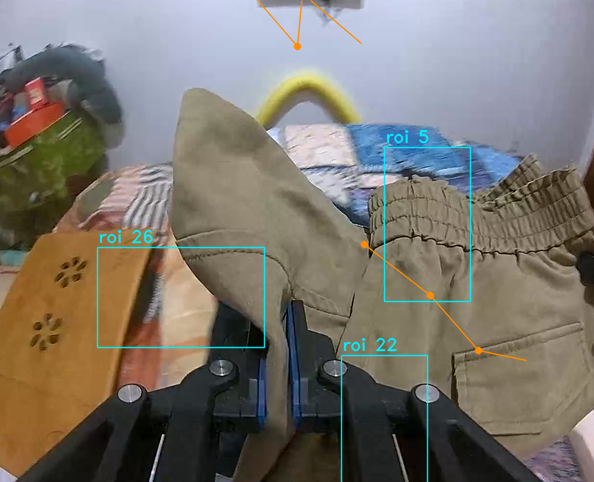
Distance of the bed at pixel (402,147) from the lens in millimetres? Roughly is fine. 568 mm
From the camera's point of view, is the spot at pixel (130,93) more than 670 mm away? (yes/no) Yes
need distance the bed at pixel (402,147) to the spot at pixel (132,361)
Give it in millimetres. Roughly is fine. 624 mm
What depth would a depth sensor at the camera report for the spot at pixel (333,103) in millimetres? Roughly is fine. 1172 mm
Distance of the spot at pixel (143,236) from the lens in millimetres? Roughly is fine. 507 mm
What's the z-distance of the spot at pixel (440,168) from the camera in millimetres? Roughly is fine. 531 mm
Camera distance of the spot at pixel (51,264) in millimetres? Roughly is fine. 441 mm
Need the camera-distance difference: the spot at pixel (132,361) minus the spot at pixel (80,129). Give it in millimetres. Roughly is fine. -610 mm
